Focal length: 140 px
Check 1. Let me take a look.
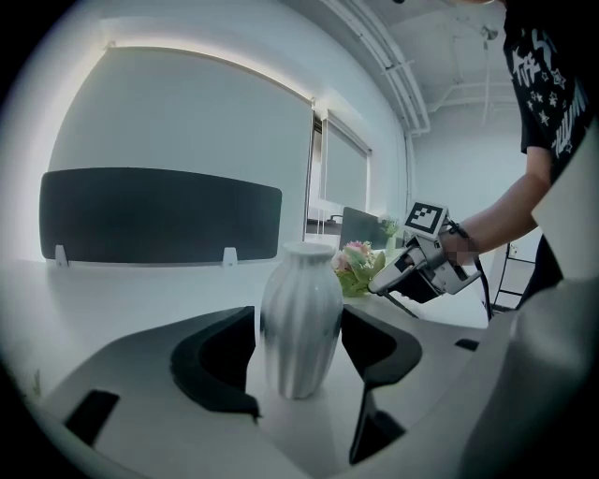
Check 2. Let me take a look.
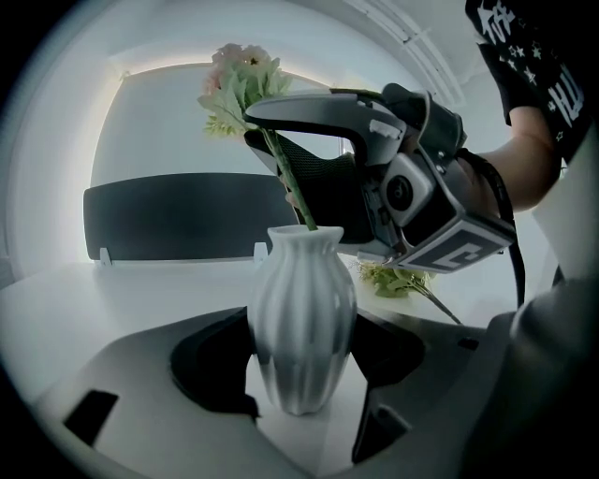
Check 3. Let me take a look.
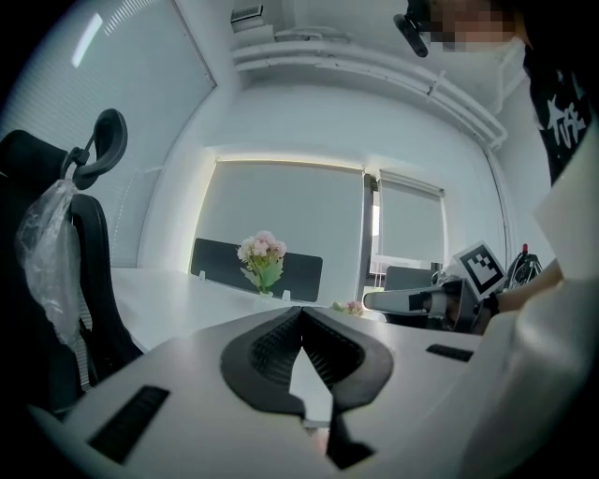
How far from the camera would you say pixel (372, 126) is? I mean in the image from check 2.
0.066 m.
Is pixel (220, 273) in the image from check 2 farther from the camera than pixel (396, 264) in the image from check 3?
No.
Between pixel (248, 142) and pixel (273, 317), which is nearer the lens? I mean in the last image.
Pixel (273, 317).
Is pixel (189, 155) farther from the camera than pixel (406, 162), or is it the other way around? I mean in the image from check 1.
Pixel (406, 162).
